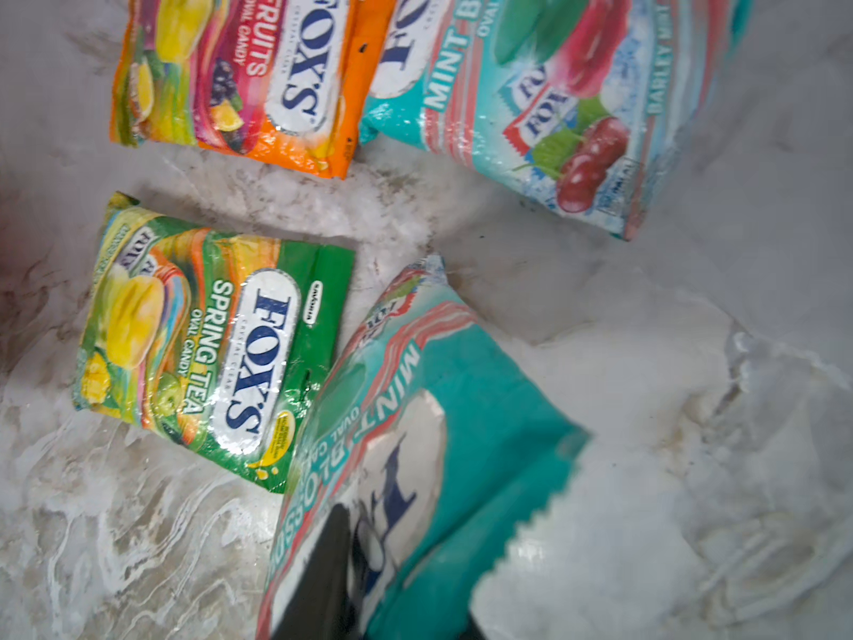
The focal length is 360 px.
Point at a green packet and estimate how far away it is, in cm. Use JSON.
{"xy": [208, 348], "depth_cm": 20.3}
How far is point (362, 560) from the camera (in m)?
0.072
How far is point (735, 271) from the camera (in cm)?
16.2
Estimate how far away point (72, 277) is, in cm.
26.1
